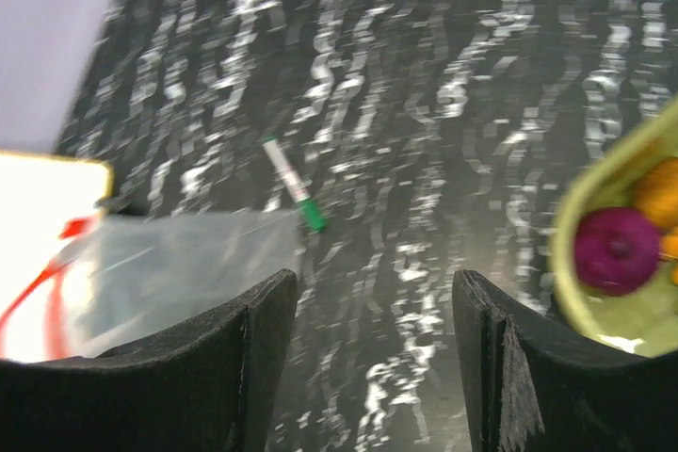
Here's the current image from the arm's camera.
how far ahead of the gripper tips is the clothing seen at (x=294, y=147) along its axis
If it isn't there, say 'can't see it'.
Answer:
can't see it
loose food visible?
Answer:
Yes.
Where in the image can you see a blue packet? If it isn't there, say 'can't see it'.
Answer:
can't see it
